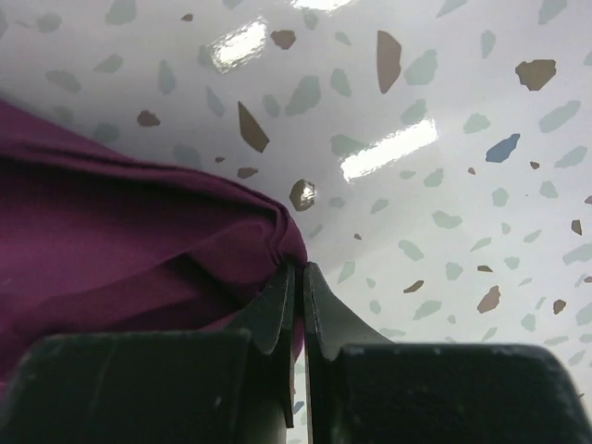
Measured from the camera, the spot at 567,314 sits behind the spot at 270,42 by 79 mm.
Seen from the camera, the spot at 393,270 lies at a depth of 228 mm.
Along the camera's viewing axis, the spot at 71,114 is 181 mm out.
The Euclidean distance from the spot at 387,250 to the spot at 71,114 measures 186 mm.
